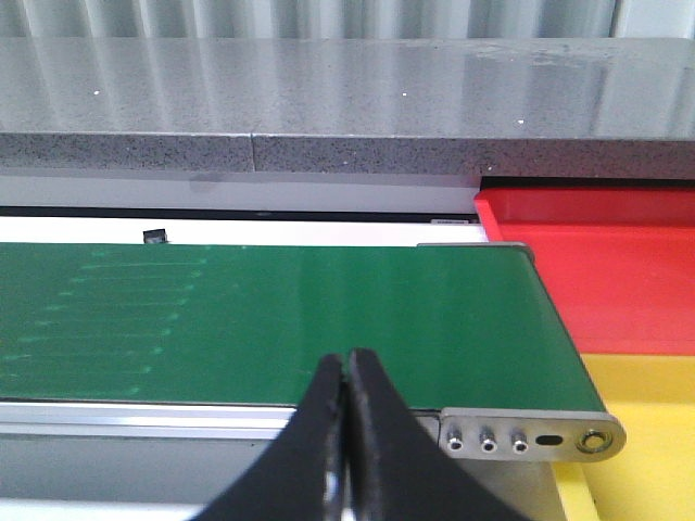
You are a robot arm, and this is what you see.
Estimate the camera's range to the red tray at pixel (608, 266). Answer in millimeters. Its depth is about 476 millimeters.
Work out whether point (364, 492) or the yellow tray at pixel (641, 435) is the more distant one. The yellow tray at pixel (641, 435), by depth.
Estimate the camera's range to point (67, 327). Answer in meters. About 0.298 meters from the camera.
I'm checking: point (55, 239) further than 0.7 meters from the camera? no
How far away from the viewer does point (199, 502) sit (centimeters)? It's 28.0 centimeters away.
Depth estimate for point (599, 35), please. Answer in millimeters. Estimated at 1016 millimeters.
